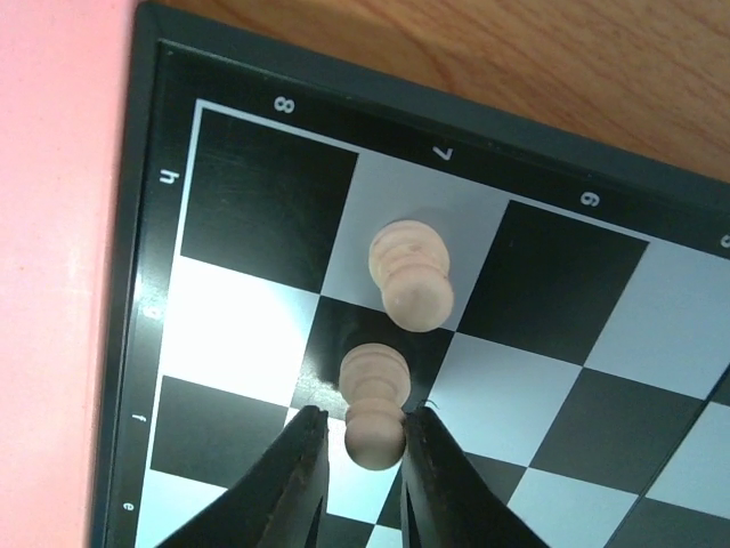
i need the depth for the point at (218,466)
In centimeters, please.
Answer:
11.8 cm
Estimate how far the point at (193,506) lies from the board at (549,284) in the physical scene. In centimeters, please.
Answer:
11.1 cm
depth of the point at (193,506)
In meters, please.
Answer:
0.123 m
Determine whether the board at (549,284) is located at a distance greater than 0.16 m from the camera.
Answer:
no
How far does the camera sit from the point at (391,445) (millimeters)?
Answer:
80 mm
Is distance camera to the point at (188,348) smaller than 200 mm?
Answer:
yes
